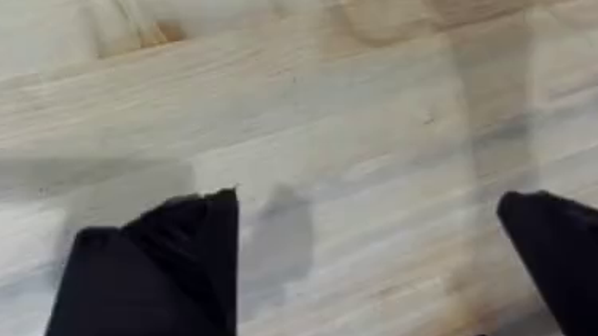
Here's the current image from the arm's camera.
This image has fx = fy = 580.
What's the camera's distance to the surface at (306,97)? It's roughly 49.3 centimeters from the lens.
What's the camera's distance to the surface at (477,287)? It's roughly 54.6 centimeters from the lens.
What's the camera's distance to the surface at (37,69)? It's roughly 41.3 centimeters from the lens.
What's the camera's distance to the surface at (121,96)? It's roughly 43.5 centimeters from the lens.
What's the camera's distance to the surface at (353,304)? It's roughly 49.9 centimeters from the lens.
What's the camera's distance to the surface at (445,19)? It's roughly 54.9 centimeters from the lens.
